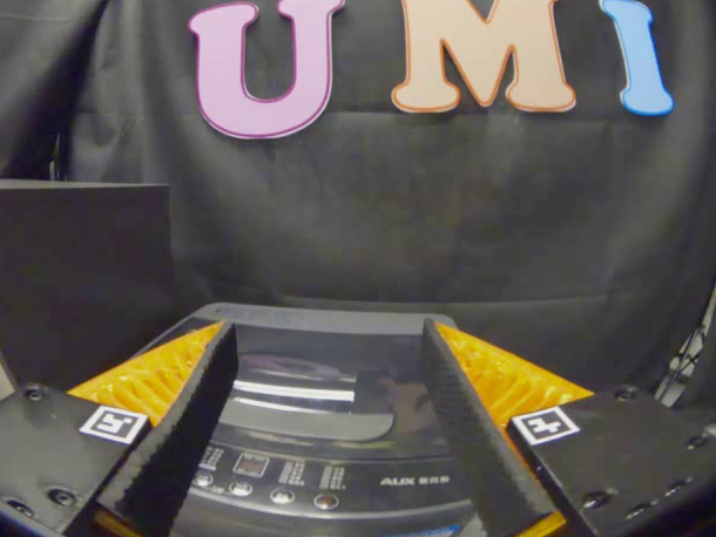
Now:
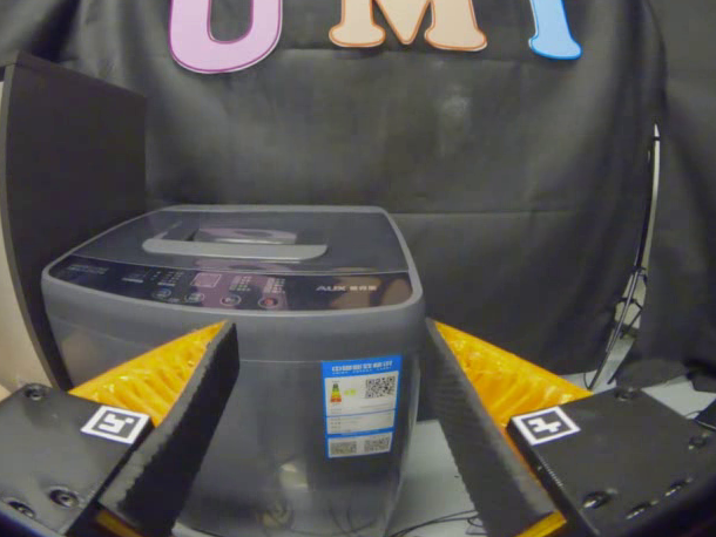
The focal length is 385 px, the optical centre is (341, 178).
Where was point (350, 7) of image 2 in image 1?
[416, 58]
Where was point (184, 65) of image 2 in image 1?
[217, 127]
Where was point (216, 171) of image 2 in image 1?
[258, 256]
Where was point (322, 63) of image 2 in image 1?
[381, 130]
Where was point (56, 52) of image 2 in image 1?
[71, 101]
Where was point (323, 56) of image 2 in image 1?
[382, 121]
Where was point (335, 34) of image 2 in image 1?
[398, 96]
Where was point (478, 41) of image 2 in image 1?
[566, 99]
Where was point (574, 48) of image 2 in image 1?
[667, 101]
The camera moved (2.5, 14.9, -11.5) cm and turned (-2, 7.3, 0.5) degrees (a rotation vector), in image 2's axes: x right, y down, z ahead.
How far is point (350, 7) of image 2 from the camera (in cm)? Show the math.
In image 1: (416, 58)
Lens distortion: too large to triangulate
Depth ≈ 70.1 cm
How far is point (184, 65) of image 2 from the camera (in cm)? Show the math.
In image 1: (217, 127)
Lens distortion: too large to triangulate
Depth ≈ 75.2 cm
